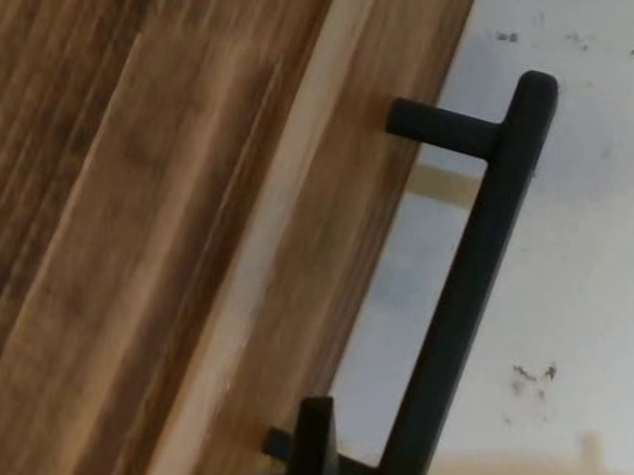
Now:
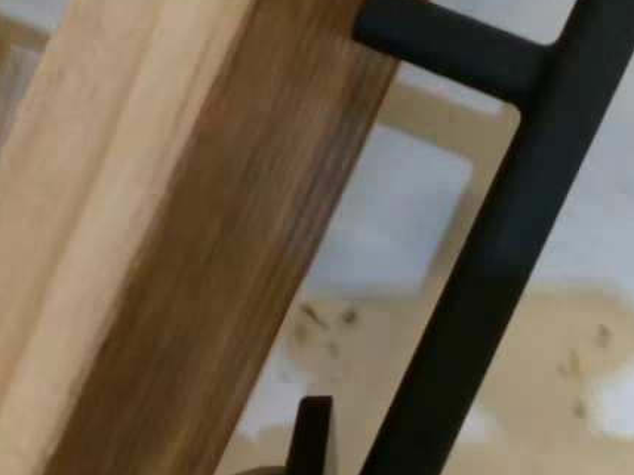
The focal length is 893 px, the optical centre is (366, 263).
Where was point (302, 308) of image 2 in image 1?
[515, 360]
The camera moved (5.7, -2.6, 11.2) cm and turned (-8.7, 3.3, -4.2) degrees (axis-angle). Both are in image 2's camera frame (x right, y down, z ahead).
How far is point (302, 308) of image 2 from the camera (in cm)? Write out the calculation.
Match in image 1: (515, 360)
Lens distortion: small
Without the rotation = (515, 360) rotated by (8.7, -3.3, 4.2) degrees = (459, 232)
Shift in x = 459 - 302 = 157 px
Pixels from centre = 459 - 366 = 93 px
Depth = (focal length * move right - pixels from centre * move ahead) / shift = (893 * 5.7 - 93 * 11.2) / 157 = (5090.1 - 1041.6) / 157 = 4048.5 / 157 = 25.8 cm
